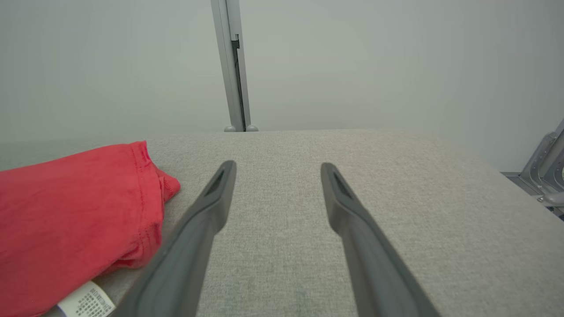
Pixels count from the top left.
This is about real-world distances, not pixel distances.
Q: What distance is there between point (463,161) and point (474,127)? Answer in a sentence.
A: I get 494 mm.
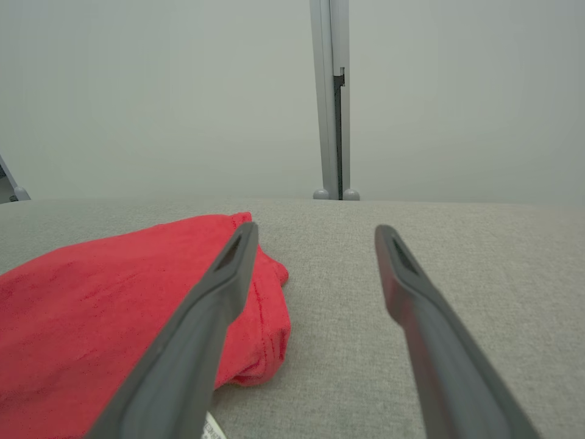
Q: What distance is there between point (457,34) and point (46,194)? Answer in a sentence.
A: I get 1167 mm.
